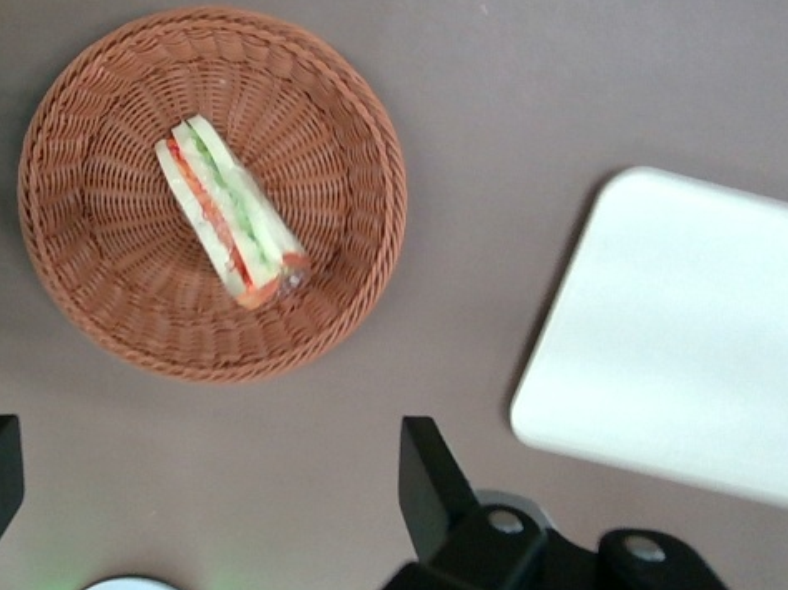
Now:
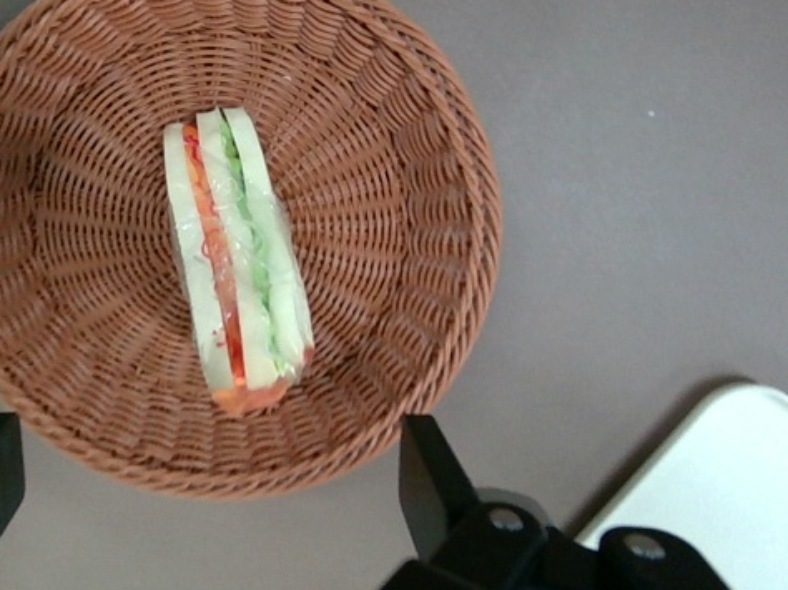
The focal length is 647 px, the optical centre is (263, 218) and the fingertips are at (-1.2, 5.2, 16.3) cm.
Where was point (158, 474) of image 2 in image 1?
[235, 369]
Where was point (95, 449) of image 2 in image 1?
[188, 368]
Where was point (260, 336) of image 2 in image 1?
[253, 256]
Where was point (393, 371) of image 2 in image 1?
[364, 250]
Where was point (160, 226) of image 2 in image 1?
[176, 210]
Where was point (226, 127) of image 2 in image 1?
[193, 131]
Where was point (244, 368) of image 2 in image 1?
[250, 278]
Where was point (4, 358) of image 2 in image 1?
[109, 330]
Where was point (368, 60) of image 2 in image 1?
[268, 53]
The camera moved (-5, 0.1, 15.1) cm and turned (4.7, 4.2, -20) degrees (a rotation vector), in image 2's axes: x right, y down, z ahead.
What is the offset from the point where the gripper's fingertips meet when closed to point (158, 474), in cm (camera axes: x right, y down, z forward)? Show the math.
Match in image 1: (235, 369)
Lens distortion: small
With the camera's turn undone = (235, 369) rotated by (-4.7, -4.2, 20) degrees = (126, 399)
Disparity in y = 399 - 474 = -75 px
Pixels from centre = 399 - 218 = 181 px
Depth = (focal length * move down - pixels from centre * move ahead) / disparity = (647 * 0.1 - 181 * 15.1) / (-75) = (64.7 - 2733.1) / (-75) = -2668.4 / (-75) = 35.6 cm
Right of the camera = (x - centre x) * depth / focal length = (158 - 263) * 35.6 / 647 = -5.8 cm
Down from the camera = (y - centre y) * depth / focal length = (474 - 218) * 35.6 / 647 = 14.1 cm
Offset = (right, down, depth) - fingertips = (-5.8, 14.1, 35.6) - (-1.2, 5.2, 16.3) = (-4.6, 8.9, 19.3) cm
Is that point where the fingertips would close? no
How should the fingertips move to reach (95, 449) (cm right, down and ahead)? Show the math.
Match in image 1: (188, 368)
Lens distortion: small
With the camera's turn undone = (188, 368) rotated by (-4.7, -4.2, 20) degrees = (80, 382)
Disparity in y = 382 - 449 = -67 px
Pixels from centre = 382 - 218 = 164 px
Depth = (focal length * move down - pixels from centre * move ahead) / disparity = (647 * 0.1 - 164 * 15.1) / (-67) = (64.7 - 2476.4) / (-67) = -2411.7 / (-67) = 36.0 cm
Right of the camera ≈ -9.5 cm
Down from the camera ≈ 13.0 cm
Offset = (right, down, depth) - fingertips = (-9.5, 13.0, 36.0) - (-1.2, 5.2, 16.3) = (-8.3, 7.8, 19.7) cm
Is that point where the fingertips would close? no
